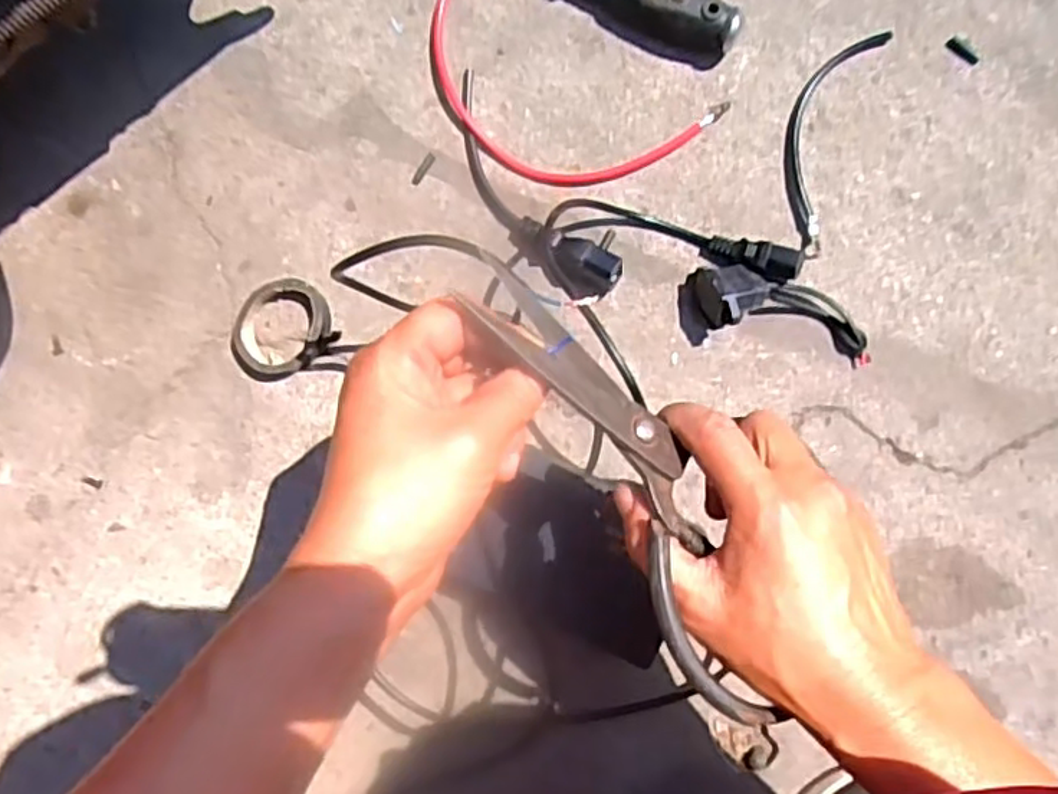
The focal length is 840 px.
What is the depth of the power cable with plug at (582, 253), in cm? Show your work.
Opposite edges: (462, 89), (623, 275)
Physical size ~ 15.0 cm
Apparent size = sqrt((623 - 462)**2 + (275 - 89)**2) = 246 px
Depth = focal length * physical size / apparent size = 840 * 15.0 / 246 = 51.2 cm
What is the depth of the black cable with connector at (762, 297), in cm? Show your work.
Opposite edges: (687, 290), (865, 333)
Physical size ~ 10.7 cm
Apparent size = sqrt((865 - 687)**2 + (333 - 290)**2) = 183 px
Depth = focal length * physical size / apparent size = 840 * 10.7 / 183 = 49.1 cm
